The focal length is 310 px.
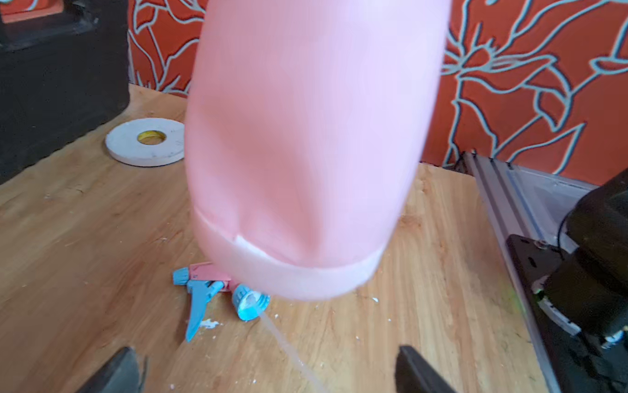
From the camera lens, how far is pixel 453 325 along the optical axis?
32.4 centimetres

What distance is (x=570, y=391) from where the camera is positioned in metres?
0.30

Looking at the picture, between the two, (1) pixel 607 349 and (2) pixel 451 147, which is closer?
(1) pixel 607 349

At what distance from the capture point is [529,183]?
0.57 metres

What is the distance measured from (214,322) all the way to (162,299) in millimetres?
52

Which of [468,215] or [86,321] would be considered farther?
[468,215]

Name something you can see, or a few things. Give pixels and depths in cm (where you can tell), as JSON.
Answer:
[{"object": "opaque pink spray bottle", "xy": [310, 109]}, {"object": "flat white tape roll", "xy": [147, 140], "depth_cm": 43.3}, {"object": "pink-and-blue spray nozzle", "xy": [204, 290], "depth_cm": 27.0}]

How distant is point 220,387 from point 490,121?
22.56 inches

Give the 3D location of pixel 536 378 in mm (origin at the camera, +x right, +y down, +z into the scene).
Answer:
(187, 146, 303)

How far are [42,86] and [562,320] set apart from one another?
0.60m

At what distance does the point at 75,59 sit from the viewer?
0.35 meters

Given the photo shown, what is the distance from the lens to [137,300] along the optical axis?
0.26 metres

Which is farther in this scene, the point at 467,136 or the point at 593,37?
the point at 467,136

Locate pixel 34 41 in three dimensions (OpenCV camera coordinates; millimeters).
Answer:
(-303, -157, 290)

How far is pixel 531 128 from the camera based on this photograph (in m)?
0.58

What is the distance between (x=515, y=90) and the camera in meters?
0.55

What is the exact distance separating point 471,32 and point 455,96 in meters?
0.10

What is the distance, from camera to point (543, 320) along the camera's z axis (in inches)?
13.71
